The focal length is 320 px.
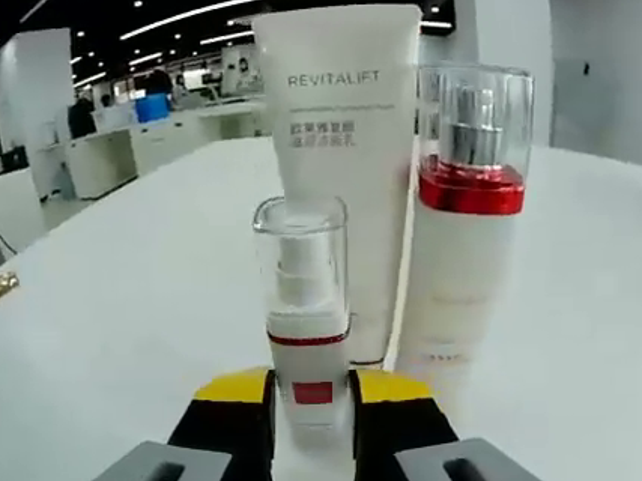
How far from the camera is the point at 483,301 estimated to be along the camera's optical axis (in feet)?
0.351

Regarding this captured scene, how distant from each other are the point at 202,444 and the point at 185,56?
6.117m

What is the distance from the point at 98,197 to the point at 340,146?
383.1 centimetres

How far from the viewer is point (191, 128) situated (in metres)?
2.341

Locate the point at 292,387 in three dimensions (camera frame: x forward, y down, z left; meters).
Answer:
(0.108, 0.054, 0.010)

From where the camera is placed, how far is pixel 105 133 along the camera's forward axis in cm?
245.8

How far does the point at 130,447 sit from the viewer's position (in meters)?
0.133

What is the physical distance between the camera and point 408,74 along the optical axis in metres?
0.093

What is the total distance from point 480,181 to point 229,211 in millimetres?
411

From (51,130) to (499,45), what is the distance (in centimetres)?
485.4

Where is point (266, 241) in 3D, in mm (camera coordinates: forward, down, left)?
(89, 0, 15)

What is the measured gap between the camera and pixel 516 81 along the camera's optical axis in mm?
79

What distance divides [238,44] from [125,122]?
3.031 meters

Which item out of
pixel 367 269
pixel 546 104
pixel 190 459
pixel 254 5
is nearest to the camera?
pixel 190 459

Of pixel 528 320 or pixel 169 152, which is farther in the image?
pixel 169 152

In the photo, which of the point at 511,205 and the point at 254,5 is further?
the point at 254,5

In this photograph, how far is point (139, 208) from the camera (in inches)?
18.96

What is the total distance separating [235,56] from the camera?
467.6cm

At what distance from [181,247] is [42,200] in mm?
4490

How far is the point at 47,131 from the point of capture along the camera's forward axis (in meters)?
2.645

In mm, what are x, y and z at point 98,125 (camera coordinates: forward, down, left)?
(2561, -1187, 2312)

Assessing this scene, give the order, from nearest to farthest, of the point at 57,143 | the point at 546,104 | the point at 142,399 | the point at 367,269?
the point at 367,269 → the point at 142,399 → the point at 546,104 → the point at 57,143

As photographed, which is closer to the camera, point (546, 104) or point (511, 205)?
point (511, 205)
